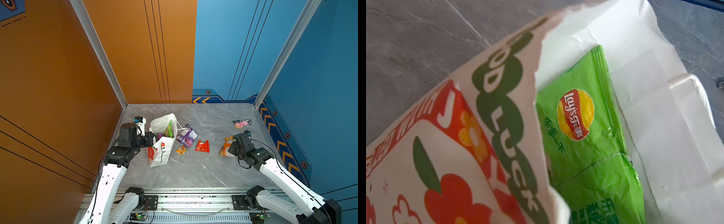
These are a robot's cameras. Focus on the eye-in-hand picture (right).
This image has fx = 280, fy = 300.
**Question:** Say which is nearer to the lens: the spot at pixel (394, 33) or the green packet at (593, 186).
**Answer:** green packet at (593, 186)

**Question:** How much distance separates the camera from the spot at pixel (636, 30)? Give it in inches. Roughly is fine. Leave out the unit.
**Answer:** 8

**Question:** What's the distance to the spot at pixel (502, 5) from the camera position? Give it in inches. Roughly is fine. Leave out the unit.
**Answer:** 19

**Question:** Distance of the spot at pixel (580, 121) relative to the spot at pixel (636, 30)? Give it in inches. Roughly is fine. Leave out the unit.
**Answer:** 3

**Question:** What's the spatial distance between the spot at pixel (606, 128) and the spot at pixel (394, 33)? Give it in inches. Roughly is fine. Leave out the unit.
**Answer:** 13

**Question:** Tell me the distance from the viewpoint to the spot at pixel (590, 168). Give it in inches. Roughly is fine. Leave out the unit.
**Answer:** 7

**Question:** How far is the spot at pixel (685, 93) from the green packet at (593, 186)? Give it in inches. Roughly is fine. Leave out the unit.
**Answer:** 4

